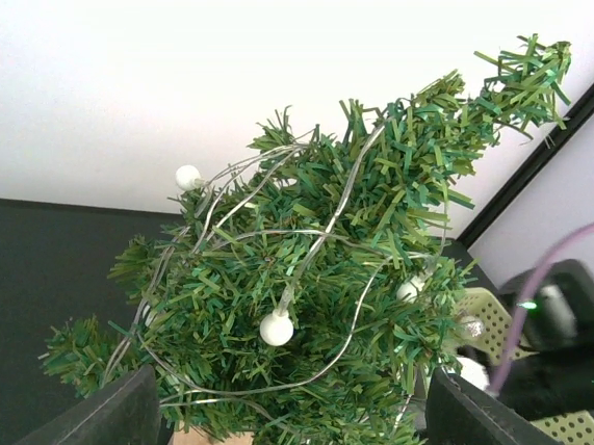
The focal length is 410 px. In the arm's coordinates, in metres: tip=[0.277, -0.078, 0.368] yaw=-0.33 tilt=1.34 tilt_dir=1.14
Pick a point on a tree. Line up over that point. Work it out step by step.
Tree: at (316, 241)
Going straight down, the gripper lands: below the picture
Gap right in the picture ~ 0.015 m
Gap up in the picture ~ 0.081 m
Picture right, in the arm's axes = (cos(yaw), sin(yaw)) = (cos(-0.33), sin(-0.33)) = (0.946, -0.324)
Picture up, in the arm's axes = (-sin(yaw), cos(yaw)) = (0.324, 0.946)
Move = gap right * picture right + gap up * picture up = 0.015 * (0.946, -0.324) + 0.081 * (0.324, 0.946) = (0.040, 0.072) m
New position = tip + move = (0.277, -0.078) + (0.040, 0.072) = (0.317, -0.006) m
Distance to move = sqrt(0.040**2 + 0.072**2) = 0.082 m
Lined up to begin with (within 0.02 m)? 0.082 >= 0.02, so no
